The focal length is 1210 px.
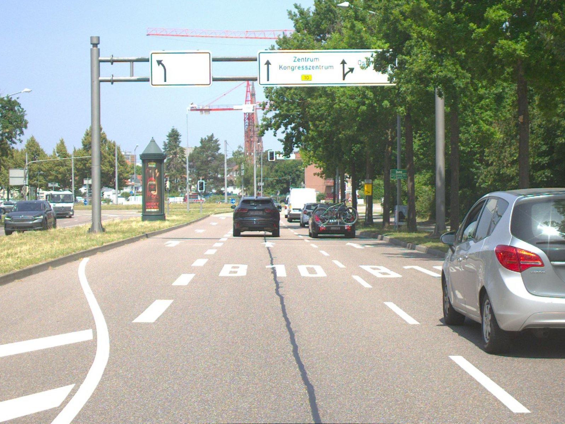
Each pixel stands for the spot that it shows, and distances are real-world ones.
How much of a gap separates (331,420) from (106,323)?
21.5 ft

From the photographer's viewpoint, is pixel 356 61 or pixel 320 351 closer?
pixel 320 351

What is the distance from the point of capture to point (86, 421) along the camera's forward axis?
322 inches

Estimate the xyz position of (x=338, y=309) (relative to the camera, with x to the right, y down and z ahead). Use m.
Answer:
(0.76, 1.32, 16.50)

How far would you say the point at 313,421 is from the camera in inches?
325

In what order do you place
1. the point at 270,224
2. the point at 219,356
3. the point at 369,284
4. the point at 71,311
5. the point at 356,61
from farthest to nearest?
the point at 270,224, the point at 356,61, the point at 369,284, the point at 71,311, the point at 219,356

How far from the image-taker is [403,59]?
3822cm

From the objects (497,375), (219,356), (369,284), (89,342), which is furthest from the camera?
(369,284)

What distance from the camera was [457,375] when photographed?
1052 centimetres

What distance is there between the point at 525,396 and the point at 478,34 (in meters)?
19.2

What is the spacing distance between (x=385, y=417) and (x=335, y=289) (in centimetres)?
1167

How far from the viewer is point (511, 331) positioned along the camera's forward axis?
1095 cm

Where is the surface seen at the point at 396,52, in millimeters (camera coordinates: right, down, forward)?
(3622, -5054, 38464)

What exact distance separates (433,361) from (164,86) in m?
32.9

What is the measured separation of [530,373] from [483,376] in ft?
1.50

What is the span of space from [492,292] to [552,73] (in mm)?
16638

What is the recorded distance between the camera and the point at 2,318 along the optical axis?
1491 centimetres

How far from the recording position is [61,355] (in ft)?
37.8

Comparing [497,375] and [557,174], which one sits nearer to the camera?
[497,375]

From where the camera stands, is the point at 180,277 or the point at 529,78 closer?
the point at 180,277

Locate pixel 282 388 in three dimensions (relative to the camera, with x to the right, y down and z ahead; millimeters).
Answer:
(1, 1398, 9651)

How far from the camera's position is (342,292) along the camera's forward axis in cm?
1955

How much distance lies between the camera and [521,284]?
10.6m
